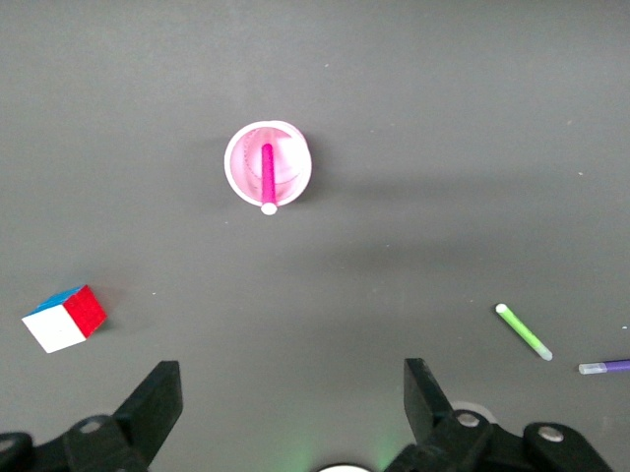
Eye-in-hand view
Q: how far away is the colour cube at pixel (66,318) from the camera in this shot
A: 0.50 metres
Q: what is distance of the pink cup at pixel (291,170) to the camera
A: 0.49 metres
Q: The surface at (294,290) vs the surface at (448,130): is the first one farther from the camera? Write 1 for yes and 0 for no.
A: 1
Q: please estimate depth for the surface at (452,282)
A: 0.56 metres
